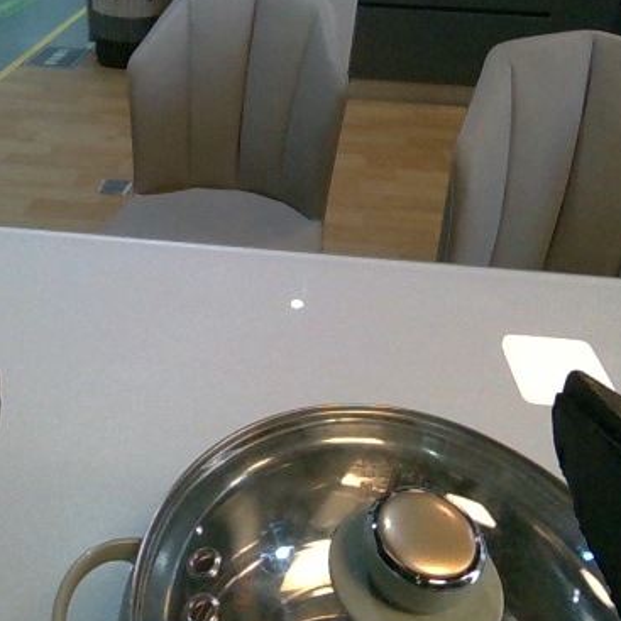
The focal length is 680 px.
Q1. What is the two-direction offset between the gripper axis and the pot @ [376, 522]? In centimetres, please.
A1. Right by 5.6 cm, then down by 15.9 cm.

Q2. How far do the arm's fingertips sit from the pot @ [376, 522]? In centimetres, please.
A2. 19.5 cm.

